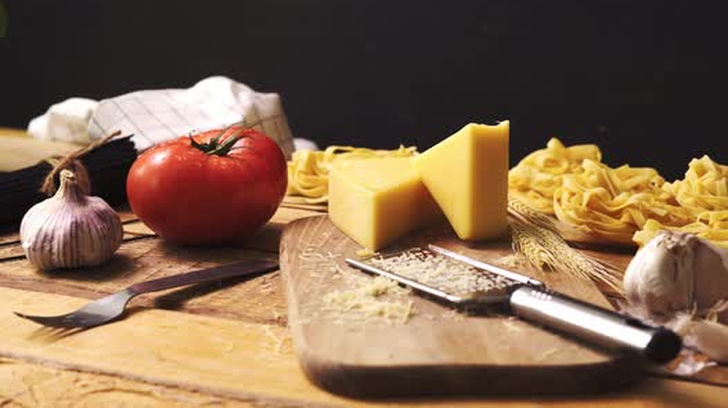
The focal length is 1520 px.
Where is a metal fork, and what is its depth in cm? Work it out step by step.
Location: (155, 285)
Edges: (14, 313), (271, 260)
Span in the image = √((271 - 14)² + (313 - 260)²) = 262 px
Actual span ≈ 14.3 cm
Distance = focal length × actual span / span in the image = 1520 × 14.3 / 262 = 83.0 cm
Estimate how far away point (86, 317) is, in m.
0.818
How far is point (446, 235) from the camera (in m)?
0.935
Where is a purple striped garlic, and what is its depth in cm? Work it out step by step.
Location: (69, 228)
Edges: (20, 237), (119, 221)
Span in the image = √((119 - 20)² + (237 - 221)²) = 100 px
Actual span ≈ 5.9 cm
Distance = focal length × actual span / span in the image = 1520 × 5.9 / 100 = 89.7 cm
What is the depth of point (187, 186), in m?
0.928
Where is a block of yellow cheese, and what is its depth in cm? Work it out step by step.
Location: (471, 179)
Edges: (465, 126), (476, 239)
Span in the image = √((476 - 465)² + (239 - 126)²) = 114 px
Actual span ≈ 6.8 cm
Distance = focal length × actual span / span in the image = 1520 × 6.8 / 114 = 90.7 cm
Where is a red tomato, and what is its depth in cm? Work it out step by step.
Location: (208, 186)
Edges: (129, 201), (285, 170)
Span in the image = √((285 - 129)² + (201 - 170)²) = 159 px
Actual span ≈ 9.8 cm
Distance = focal length × actual span / span in the image = 1520 × 9.8 / 159 = 93.7 cm
